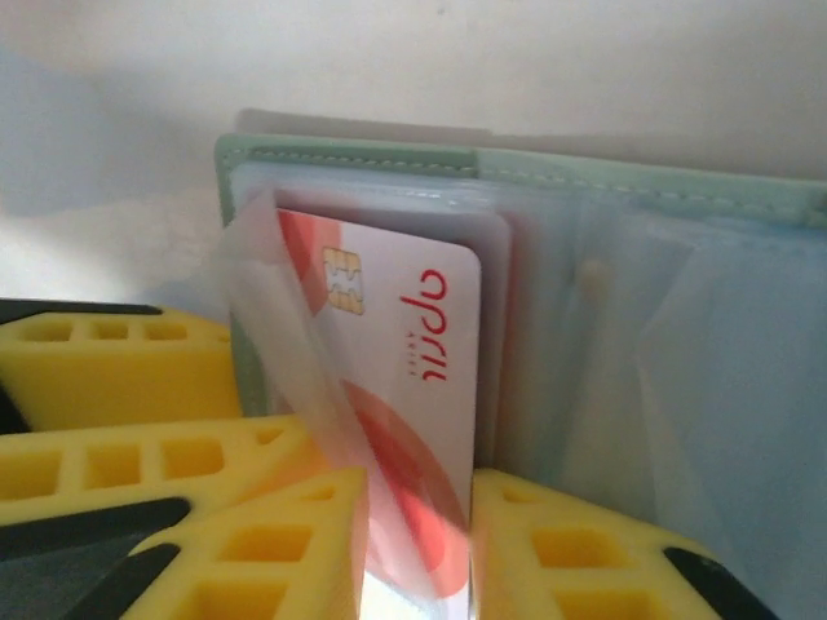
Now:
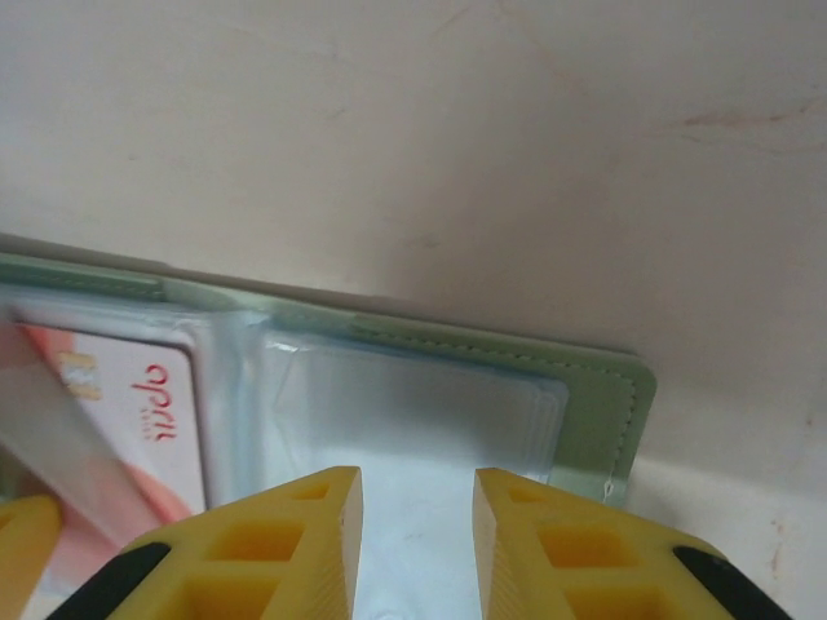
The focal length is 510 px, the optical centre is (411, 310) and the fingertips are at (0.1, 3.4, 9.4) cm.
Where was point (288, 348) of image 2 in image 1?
[679, 239]
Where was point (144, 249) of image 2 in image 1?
[453, 118]
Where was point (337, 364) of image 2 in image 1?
[773, 262]
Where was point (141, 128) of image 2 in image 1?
out of view
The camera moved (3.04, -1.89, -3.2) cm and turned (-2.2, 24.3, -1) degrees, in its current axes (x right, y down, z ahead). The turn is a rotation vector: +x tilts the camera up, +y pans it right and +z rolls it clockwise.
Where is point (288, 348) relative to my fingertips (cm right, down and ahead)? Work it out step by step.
In image 1: (679, 239)
Lens distortion: small
Corrected for the turn = (679, 239) rotated by (2.2, -24.3, 1) degrees = (443, 230)
Parallax in x = 443 − 288 = 155 px
Pixels from centre = 443 − 411 = 32 px
Depth = (focal length × move right − pixels from centre × move ahead) / parallax = (510 × 3.04 − 32 × (-3.2)) / 155 = (1550.4 − (-102.4)) / 155 = 1652.8 / 155 = 10.7 cm
Right of the camera = (x − centre x) × depth / focal length = (288 − 411) × 10.7 / 510 = -2.6 cm
Down from the camera = (y − centre y) × depth / focal length = (348 − 310) × 10.7 / 510 = 0.8 cm
From the fingertips = (right, down, depth) − fingertips = (-2.6, 0.8, 10.7) − (0.1, 3.4, 9.4) = (-2.7, -2.6, 1.3) cm
Would the fingertips close on that exact spot? no
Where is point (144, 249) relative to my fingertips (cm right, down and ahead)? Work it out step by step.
In image 1: (453, 118)
Lens distortion: small
Corrected for the turn = (453, 118) rotated by (2.2, -24.3, 1) degrees = (232, 82)
Parallax in y = 82 − 249 = -167 px
Pixels from centre = 82 − 310 = -228 px
Depth = (focal length × move down − pixels from centre × move ahead) / parallax = (510 × (-1.89) − (-228) × (-3.2)) / (-167) = (-963.9 − 729.6) / (-167) = -1693.5 / (-167) = 10.1 cm
Right of the camera = (x − centre x) × depth / focal length = (144 − 411) × 10.1 / 510 = -5.3 cm
Down from the camera = (y − centre y) × depth / focal length = (249 − 310) × 10.1 / 510 = -1.2 cm
From the fingertips = (right, down, depth) − fingertips = (-5.3, -1.2, 10.1) − (0.1, 3.4, 9.4) = (-5.4, -4.6, 0.7) cm
Would the fingertips close on that exact spot? no
